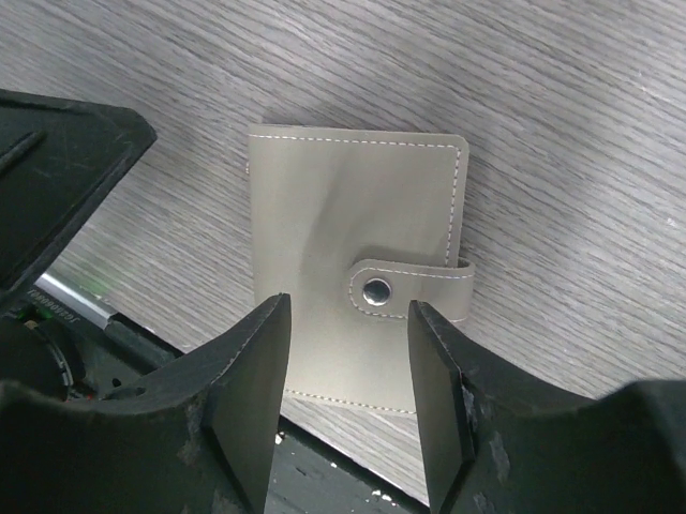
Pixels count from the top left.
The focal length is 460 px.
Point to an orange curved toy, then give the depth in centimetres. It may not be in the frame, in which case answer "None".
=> None
Give a pixel on the card holder, and its distance along the optical axis in centimetres. It may not be in the frame, in which case answer "None".
=> (358, 225), 15.8 cm
